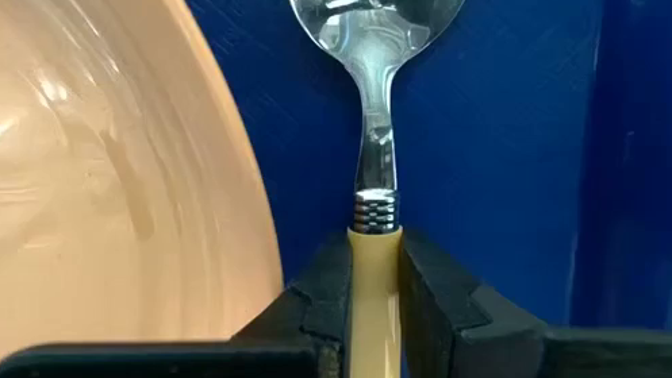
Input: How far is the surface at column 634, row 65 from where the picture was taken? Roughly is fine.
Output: 4 inches
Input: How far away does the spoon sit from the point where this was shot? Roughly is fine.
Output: 4 inches
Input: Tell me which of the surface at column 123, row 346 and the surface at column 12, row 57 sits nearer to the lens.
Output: The surface at column 123, row 346
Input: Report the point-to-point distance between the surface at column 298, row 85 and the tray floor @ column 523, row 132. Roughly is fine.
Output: 2 inches
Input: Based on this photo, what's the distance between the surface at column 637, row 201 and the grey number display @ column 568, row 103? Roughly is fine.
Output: I can't find the grey number display in this picture.
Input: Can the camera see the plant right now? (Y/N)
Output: N
